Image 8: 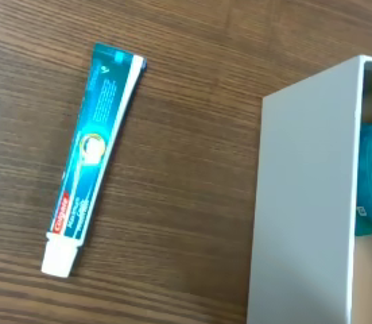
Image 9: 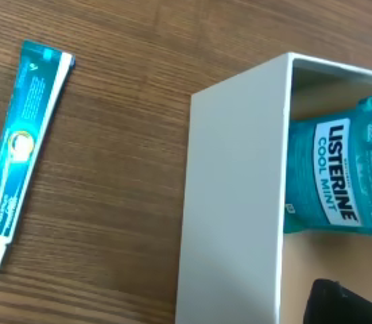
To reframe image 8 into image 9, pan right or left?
right
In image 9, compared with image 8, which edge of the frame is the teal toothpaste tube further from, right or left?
right
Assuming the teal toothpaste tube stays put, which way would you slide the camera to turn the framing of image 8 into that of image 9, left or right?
right
